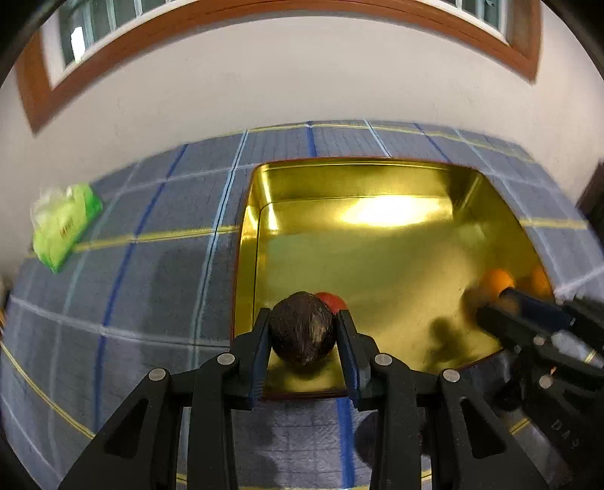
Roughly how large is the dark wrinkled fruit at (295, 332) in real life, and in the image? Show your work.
True span ~ 3.3 cm
Edges: (272, 346), (331, 312)
Span in the image = sqrt((331 - 272)**2 + (346 - 312)**2) = 68 px
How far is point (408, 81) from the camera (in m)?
0.380
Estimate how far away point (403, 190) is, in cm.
21.7
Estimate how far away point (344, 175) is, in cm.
20.2
